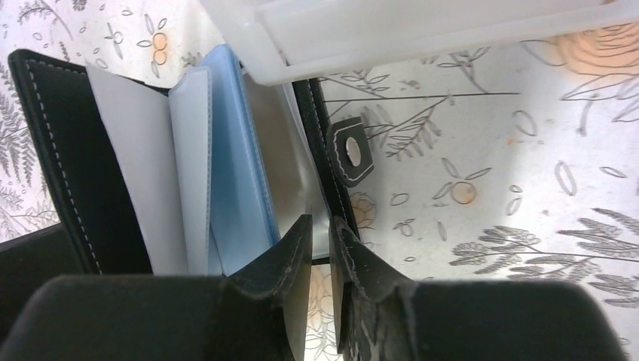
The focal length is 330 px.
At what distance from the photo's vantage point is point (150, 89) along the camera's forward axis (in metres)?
0.114

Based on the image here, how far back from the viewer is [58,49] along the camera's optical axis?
20.1cm

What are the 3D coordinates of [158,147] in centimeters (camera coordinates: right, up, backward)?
(-5.8, 1.3, -11.4)

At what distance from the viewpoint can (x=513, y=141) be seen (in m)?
0.120

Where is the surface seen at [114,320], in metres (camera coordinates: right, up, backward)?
(-0.020, -0.013, -0.031)

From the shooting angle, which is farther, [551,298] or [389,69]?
[389,69]

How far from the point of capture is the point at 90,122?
10.2 centimetres

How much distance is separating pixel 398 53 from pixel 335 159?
0.047 meters

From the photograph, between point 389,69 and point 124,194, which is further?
point 389,69

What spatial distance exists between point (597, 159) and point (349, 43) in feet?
0.311

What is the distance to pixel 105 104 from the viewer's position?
0.099 metres

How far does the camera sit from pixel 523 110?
4.62 inches

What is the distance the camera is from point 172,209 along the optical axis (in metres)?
0.116

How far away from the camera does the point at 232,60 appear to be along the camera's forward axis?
4.44 inches

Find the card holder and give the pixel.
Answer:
[53, 165]

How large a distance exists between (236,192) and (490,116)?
0.099 m

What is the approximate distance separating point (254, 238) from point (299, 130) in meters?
0.049

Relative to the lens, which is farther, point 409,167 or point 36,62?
point 409,167
